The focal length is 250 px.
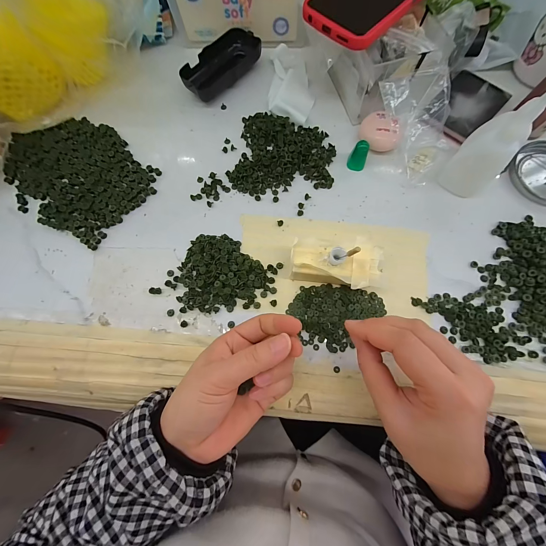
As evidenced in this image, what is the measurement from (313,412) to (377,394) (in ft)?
0.24

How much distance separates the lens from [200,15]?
0.32 metres

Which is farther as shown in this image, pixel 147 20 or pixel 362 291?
pixel 147 20

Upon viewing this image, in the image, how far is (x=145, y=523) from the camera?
0.19 metres

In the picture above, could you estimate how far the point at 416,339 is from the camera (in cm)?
16.2

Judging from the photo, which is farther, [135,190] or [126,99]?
[126,99]

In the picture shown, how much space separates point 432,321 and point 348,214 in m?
0.14

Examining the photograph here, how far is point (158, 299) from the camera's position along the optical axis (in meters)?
0.26

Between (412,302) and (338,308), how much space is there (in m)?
0.08

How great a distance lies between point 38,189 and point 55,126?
89 millimetres

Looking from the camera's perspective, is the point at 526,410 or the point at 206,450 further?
the point at 526,410

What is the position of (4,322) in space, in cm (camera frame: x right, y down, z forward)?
(-27.9, 5.1, 25.9)

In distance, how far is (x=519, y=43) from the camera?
30.4 cm

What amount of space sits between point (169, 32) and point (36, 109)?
0.21 meters

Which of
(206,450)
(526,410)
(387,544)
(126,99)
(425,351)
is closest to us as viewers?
(425,351)

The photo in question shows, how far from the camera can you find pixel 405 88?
25.9cm

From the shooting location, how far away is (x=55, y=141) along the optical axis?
12.16 inches

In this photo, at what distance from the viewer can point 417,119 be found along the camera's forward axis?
0.27 metres

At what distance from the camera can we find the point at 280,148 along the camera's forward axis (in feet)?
0.96

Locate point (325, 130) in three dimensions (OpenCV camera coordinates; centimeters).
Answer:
(6.4, -17.5, 30.8)

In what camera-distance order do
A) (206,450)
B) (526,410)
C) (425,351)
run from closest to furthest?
(425,351) < (206,450) < (526,410)

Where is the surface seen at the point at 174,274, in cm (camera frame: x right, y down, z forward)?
(-10.5, 0.2, 26.5)

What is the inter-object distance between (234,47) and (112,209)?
0.27 metres
